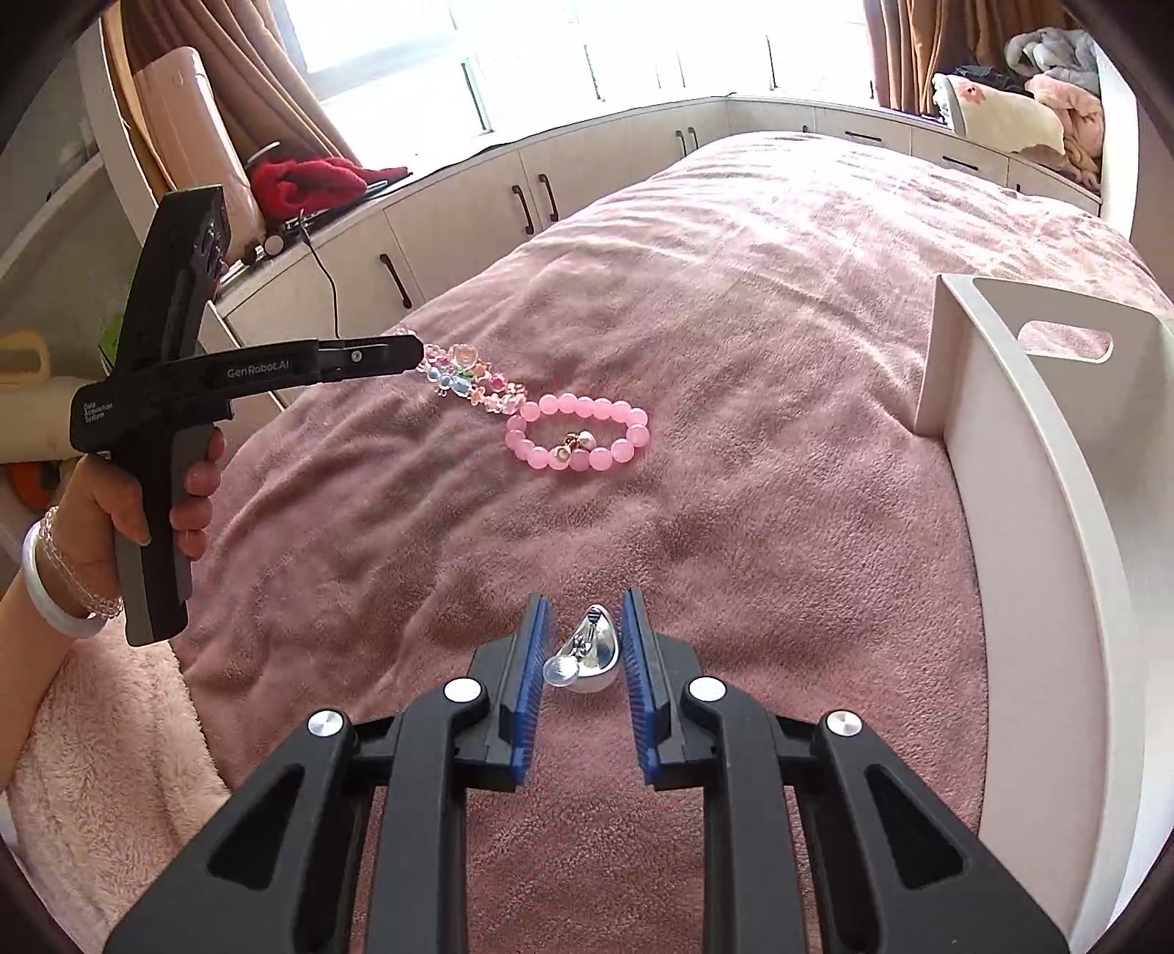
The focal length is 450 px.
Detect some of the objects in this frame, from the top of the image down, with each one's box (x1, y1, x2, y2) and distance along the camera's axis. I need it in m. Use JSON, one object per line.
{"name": "white cabinet", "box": [624, 101, 729, 182], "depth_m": 1.055}
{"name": "white cabinet", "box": [519, 117, 639, 226], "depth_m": 0.912}
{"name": "white cabinet", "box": [384, 150, 544, 299], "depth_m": 0.790}
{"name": "red cloth", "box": [250, 157, 409, 221], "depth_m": 0.626}
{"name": "white cabinet", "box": [227, 213, 422, 346], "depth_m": 0.727}
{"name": "pink bead bracelet", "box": [505, 393, 650, 471], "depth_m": 0.237}

